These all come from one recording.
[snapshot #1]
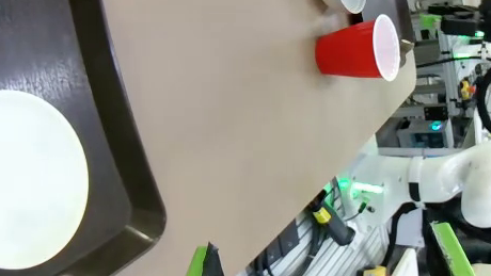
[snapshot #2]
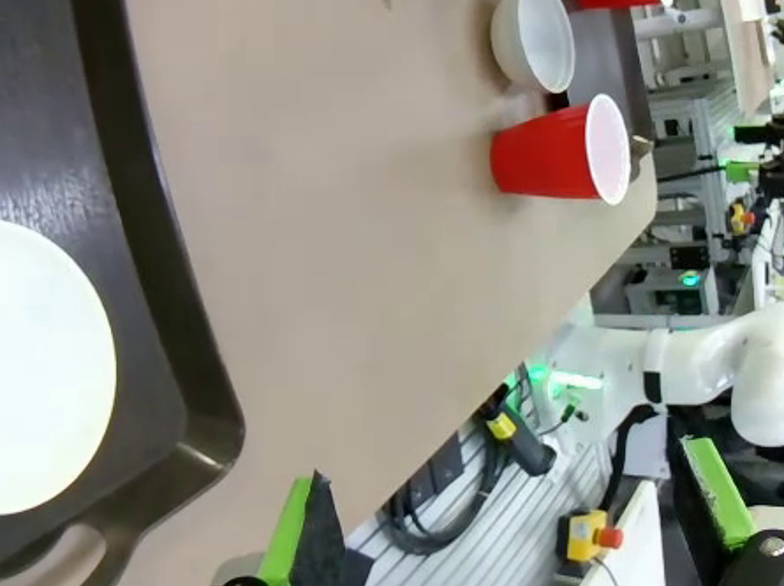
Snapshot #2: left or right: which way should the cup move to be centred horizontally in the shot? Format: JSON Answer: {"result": "left"}
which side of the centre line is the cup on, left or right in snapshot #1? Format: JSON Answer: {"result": "right"}
